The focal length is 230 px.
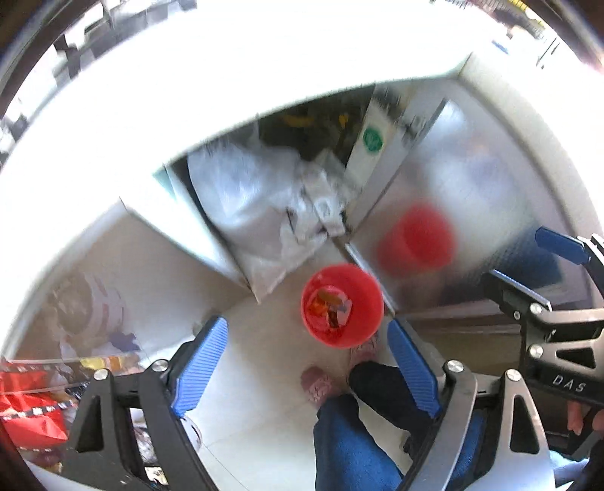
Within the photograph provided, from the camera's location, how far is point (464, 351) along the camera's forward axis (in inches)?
18.22

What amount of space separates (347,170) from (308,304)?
1.503ft

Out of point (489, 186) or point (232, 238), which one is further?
point (232, 238)

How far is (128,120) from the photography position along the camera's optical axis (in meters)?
0.066

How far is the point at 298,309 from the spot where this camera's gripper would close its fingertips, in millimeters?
683

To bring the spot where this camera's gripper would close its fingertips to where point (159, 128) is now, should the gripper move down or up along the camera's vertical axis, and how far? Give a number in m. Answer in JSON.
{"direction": "up", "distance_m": 0.094}

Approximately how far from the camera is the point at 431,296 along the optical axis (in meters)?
0.508

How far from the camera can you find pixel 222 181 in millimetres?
363

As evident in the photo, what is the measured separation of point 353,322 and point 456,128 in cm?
63.9

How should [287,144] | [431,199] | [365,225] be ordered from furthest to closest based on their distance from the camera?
[365,225]
[287,144]
[431,199]

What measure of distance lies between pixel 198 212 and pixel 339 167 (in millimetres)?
332

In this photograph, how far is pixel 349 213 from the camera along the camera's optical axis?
62.6 centimetres

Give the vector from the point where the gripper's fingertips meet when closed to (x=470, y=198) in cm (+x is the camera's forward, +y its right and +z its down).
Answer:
(13.4, 23.9, -11.5)

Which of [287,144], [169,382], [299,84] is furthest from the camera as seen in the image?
[287,144]

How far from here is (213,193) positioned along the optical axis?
37.7cm

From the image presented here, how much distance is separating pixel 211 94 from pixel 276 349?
0.782 m

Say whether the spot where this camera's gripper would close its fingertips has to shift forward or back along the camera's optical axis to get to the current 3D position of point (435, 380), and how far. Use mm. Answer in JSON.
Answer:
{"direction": "back", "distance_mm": 69}

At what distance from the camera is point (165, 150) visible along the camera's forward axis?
95mm

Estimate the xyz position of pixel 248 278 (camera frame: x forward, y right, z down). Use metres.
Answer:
(0.658, -0.163, 0.072)

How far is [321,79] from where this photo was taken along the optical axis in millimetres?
109

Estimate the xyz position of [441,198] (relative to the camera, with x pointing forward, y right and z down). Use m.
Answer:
(0.321, 0.220, -0.090)

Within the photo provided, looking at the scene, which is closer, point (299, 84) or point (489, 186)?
point (299, 84)

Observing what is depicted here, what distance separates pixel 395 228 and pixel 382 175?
134 millimetres

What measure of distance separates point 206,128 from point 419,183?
0.351 metres

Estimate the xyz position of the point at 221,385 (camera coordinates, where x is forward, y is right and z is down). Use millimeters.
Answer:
(694, -301, 471)

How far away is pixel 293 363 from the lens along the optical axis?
73.8 centimetres

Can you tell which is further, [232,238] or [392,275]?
[392,275]
